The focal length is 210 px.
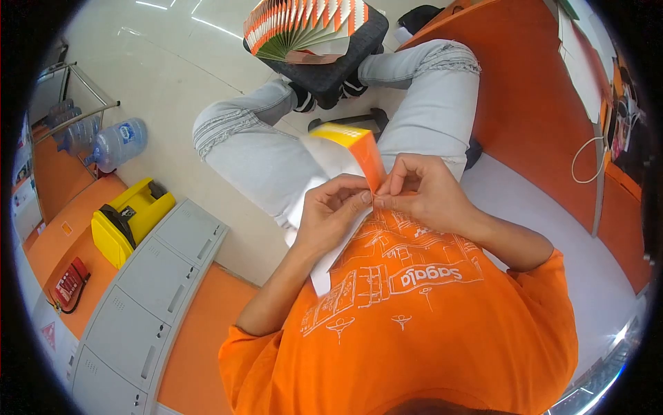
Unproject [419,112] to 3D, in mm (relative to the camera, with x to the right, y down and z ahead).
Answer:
(171, -199, 376)

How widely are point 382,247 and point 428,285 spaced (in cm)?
9.2

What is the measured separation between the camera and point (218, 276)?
1.431 metres

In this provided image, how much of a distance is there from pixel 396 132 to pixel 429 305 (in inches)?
14.00

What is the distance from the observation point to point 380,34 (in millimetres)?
376

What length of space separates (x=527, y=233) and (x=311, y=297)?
1.098 feet

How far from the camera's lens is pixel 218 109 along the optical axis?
1.124ft

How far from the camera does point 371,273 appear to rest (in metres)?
0.256

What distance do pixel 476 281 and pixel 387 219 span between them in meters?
0.171

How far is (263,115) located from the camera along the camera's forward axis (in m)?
0.460

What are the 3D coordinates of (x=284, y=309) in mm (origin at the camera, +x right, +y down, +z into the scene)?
(-81, 156, 300)

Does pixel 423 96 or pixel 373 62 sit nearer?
pixel 423 96

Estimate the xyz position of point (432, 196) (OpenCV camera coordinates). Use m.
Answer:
(0.106, -0.014, 0.217)

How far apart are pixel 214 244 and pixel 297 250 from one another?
3.406 feet

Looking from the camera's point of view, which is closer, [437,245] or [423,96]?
[437,245]

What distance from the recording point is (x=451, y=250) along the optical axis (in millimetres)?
240

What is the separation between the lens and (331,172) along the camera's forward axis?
14.20 inches

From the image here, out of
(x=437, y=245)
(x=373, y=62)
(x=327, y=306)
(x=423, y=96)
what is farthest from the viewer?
(x=373, y=62)

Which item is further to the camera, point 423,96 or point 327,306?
point 423,96

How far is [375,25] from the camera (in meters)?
0.352

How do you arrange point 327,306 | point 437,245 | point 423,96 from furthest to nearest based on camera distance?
1. point 423,96
2. point 437,245
3. point 327,306

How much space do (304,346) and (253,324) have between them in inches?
6.00

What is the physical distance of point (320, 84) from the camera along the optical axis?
1.473 ft
